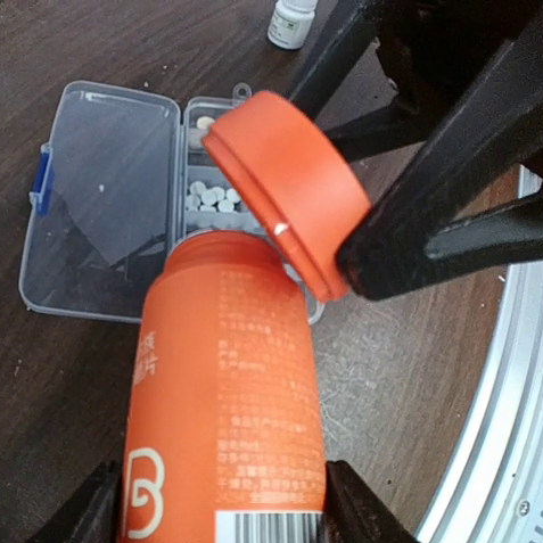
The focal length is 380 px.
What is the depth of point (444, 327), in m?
0.20
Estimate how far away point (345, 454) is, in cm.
16.6
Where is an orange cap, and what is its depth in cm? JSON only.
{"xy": [302, 190], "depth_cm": 6.8}
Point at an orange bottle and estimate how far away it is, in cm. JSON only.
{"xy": [225, 461], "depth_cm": 7.0}
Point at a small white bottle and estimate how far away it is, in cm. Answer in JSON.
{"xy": [291, 22], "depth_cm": 22.8}
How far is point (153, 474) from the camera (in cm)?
7.3
